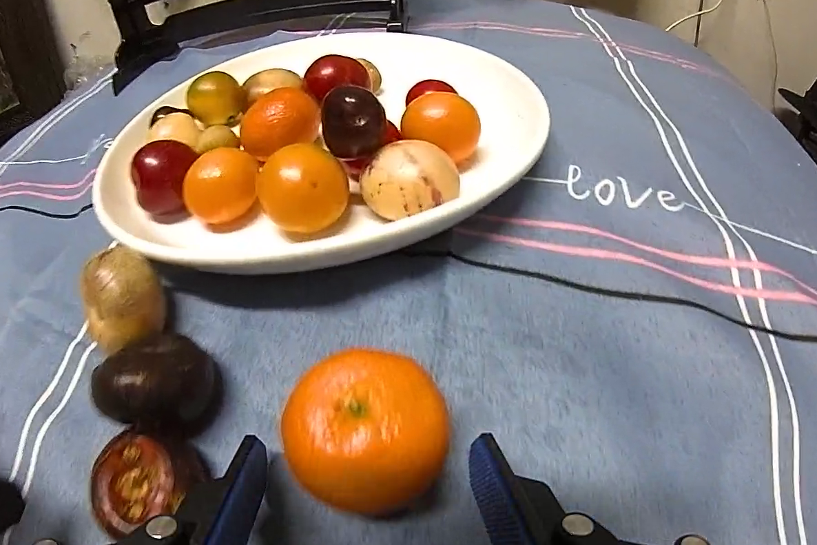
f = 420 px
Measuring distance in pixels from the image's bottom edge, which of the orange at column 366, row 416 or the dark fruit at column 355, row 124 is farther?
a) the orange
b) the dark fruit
b) the dark fruit
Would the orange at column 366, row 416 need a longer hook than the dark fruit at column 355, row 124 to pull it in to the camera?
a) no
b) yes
a) no
